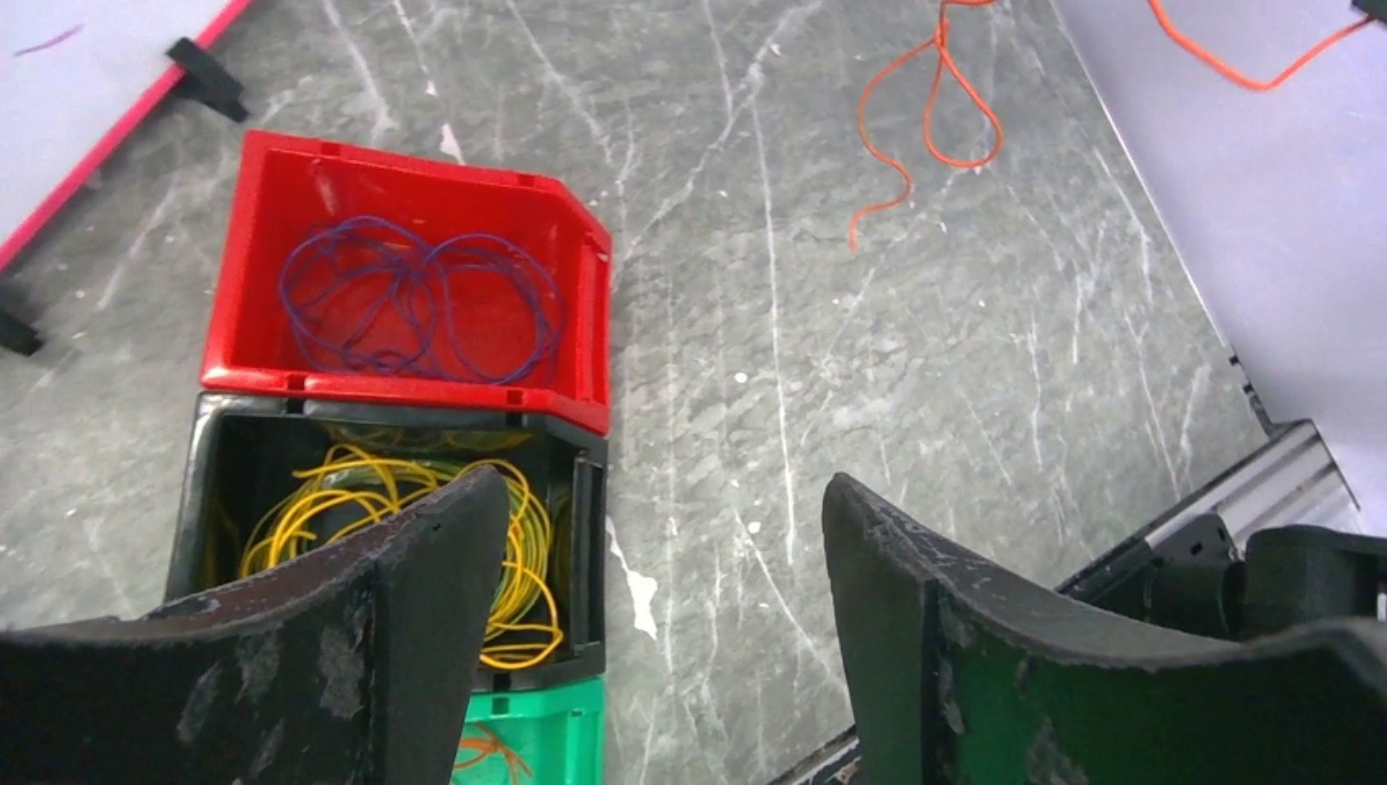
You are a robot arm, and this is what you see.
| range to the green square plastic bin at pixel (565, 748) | 33.2 cm. |
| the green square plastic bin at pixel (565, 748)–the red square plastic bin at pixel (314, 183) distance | 29.0 cm. |
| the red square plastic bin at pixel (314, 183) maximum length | 18.2 cm. |
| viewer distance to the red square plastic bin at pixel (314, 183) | 32.8 cm. |
